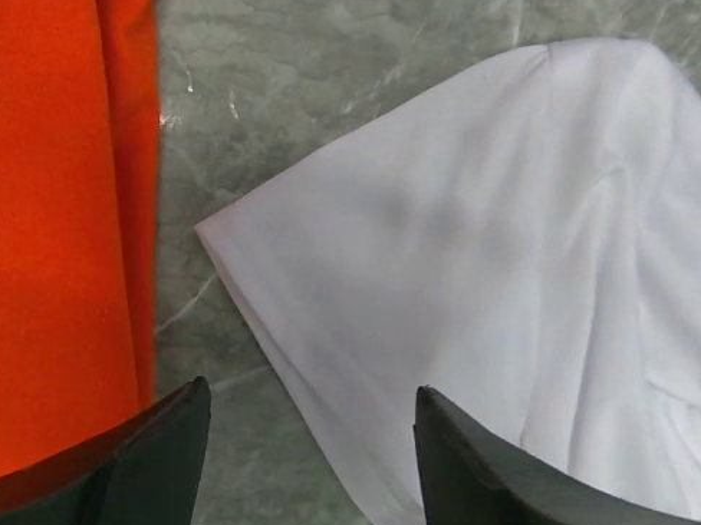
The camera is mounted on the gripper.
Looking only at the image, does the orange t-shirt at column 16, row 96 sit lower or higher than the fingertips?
higher

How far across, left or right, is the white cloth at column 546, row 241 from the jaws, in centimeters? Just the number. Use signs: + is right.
9.1

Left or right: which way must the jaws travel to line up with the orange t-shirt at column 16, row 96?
left

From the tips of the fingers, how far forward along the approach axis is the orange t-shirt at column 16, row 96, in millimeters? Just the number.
50

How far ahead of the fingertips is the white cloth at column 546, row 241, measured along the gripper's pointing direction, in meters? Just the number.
0.091

